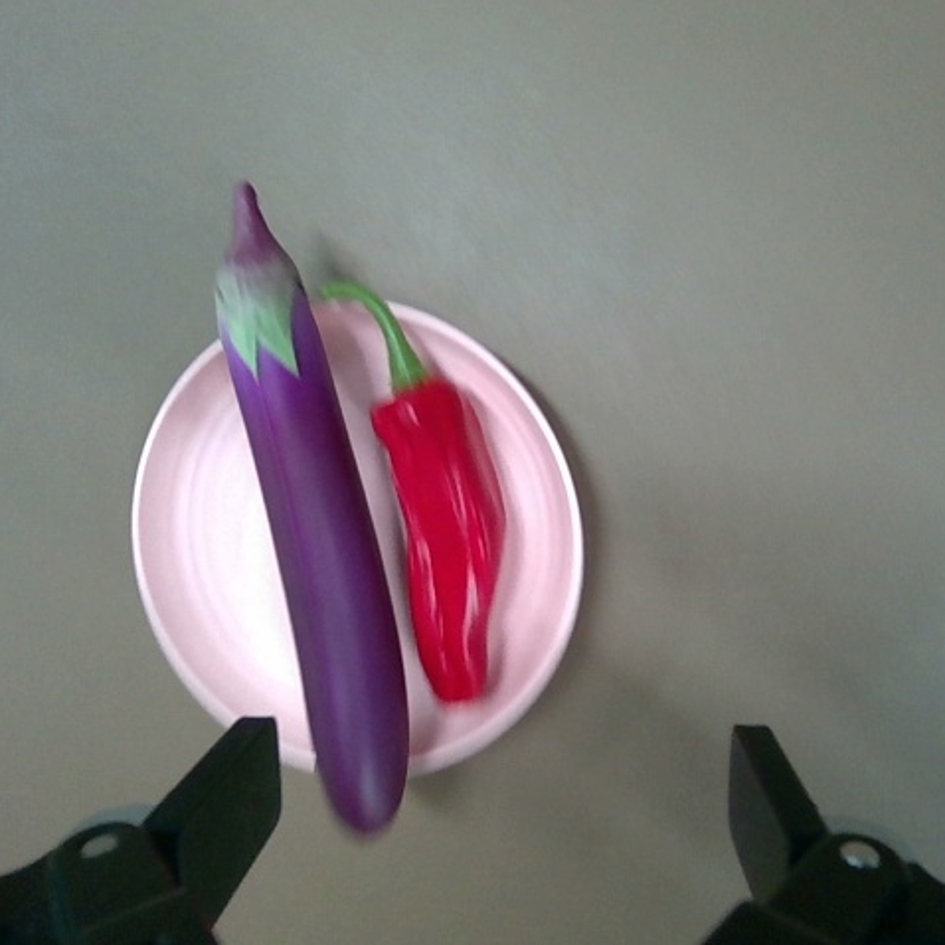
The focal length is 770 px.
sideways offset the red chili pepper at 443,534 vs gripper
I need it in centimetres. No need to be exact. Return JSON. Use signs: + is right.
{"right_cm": -3}
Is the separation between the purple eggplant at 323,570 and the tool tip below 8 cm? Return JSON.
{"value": false}
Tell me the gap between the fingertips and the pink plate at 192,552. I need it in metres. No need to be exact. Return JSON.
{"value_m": 0.24}
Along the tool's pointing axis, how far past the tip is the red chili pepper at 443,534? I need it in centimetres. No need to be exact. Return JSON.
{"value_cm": 14}
